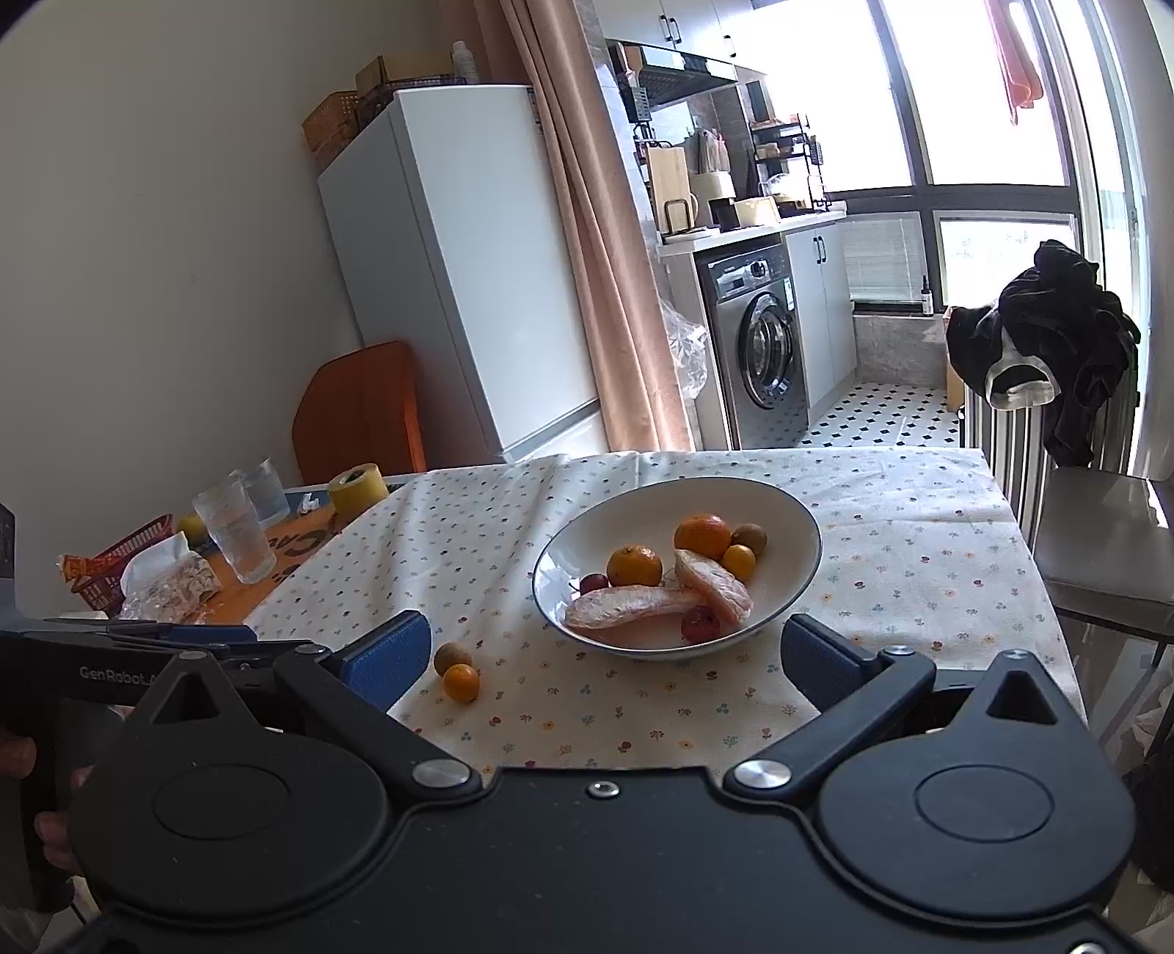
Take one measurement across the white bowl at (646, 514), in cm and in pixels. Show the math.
Physical span: about 20.2 cm
Opposite edges: (535, 598), (819, 539)
Apparent span = sqrt((819 - 535)^2 + (598 - 539)^2) = 290 px
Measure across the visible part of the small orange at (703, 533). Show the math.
Physical span: about 4.1 cm
Opposite edges: (678, 526), (730, 542)
Apparent span = sqrt((730 - 678)^2 + (542 - 526)^2) = 54 px
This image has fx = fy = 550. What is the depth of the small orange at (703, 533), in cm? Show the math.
Depth = focal length * physical span / apparent span = 550 * 4.1 / 54 = 41.8 cm
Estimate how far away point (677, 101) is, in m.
2.147
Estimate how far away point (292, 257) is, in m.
1.255
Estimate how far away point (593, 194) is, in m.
1.240
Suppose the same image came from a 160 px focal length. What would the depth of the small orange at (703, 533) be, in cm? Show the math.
Depth = focal length * physical span / apparent span = 160 * 4.1 / 54 = 12.1 cm
